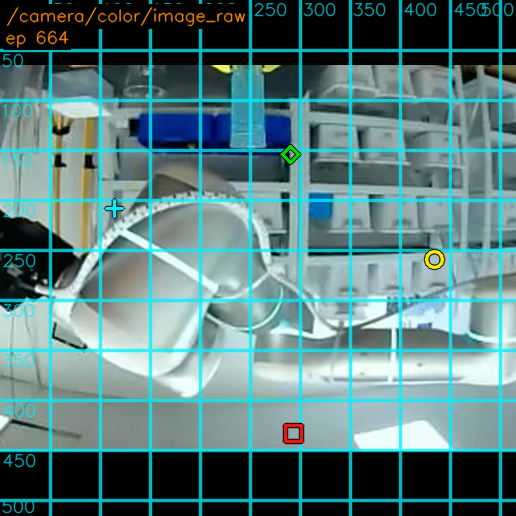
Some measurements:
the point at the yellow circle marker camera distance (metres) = 2.2
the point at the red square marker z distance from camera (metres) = 2.4
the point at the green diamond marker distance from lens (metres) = 2.1
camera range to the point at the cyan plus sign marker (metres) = 2.2
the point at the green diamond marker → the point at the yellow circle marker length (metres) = 1.2
